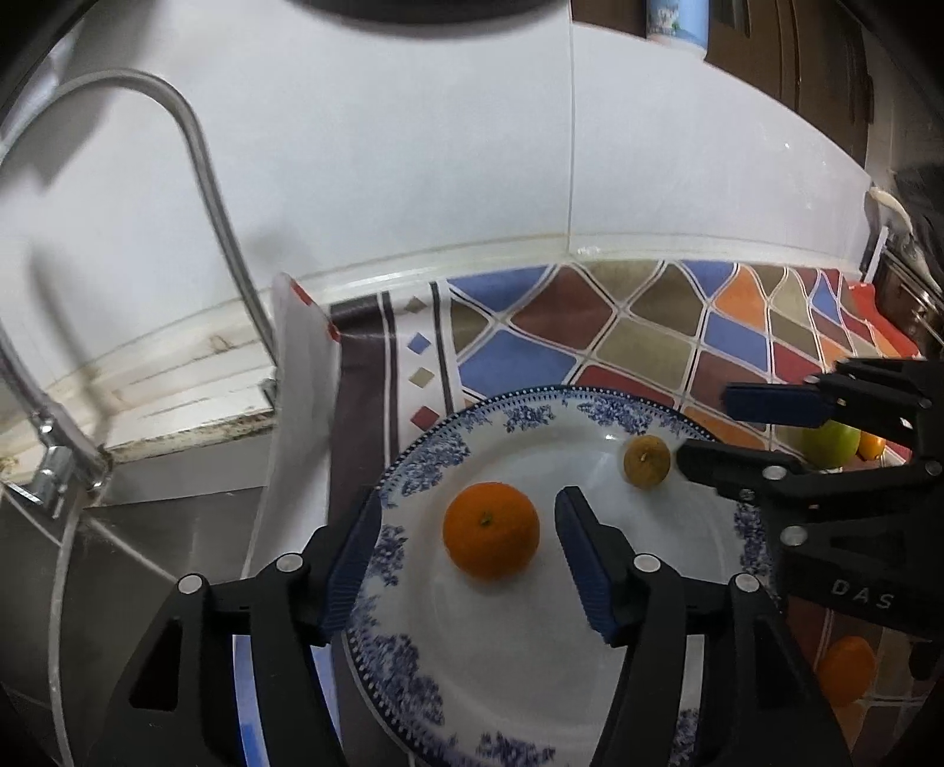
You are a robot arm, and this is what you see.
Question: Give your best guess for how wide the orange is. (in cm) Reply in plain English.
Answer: Maybe 4.0 cm.

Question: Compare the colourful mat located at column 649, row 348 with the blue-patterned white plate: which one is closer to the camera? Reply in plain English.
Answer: The blue-patterned white plate, by the look of it.

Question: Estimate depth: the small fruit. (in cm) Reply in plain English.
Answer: Maybe 16.3 cm.

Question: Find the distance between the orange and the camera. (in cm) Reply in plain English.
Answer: Depth: 13.6 cm.

